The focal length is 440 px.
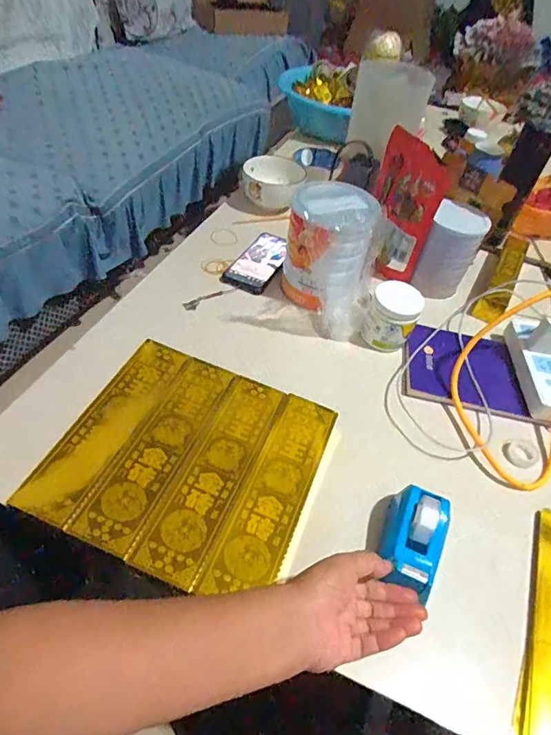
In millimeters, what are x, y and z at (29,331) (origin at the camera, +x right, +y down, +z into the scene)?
(-650, -94, 1166)

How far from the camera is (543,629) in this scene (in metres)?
0.44

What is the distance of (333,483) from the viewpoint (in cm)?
53.4

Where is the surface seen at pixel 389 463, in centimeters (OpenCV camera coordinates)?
(14.7, 12.3, 56.4)

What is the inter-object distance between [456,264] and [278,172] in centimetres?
41.6

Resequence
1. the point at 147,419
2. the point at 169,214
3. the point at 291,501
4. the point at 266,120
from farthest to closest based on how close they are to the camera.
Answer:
the point at 266,120, the point at 169,214, the point at 147,419, the point at 291,501

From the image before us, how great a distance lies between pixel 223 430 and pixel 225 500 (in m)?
0.09

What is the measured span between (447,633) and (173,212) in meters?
1.33

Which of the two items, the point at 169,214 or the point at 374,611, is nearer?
the point at 374,611

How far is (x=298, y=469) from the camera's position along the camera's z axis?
494 millimetres

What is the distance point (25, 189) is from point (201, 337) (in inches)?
29.80

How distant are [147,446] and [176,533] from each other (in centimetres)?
10.4

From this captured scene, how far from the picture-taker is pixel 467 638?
44.8 centimetres

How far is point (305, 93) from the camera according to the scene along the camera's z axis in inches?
47.56

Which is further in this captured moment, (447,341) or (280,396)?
(447,341)

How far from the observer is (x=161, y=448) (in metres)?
0.49

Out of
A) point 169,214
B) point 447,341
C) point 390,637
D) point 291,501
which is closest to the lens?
point 390,637

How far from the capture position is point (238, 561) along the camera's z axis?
1.363 feet

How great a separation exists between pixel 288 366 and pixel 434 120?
1.10 m

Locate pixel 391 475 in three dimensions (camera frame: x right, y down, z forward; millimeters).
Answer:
(146, 136, 555)

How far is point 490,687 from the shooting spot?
41.2cm

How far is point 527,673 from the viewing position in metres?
0.41

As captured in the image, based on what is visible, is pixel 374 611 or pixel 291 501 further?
pixel 291 501
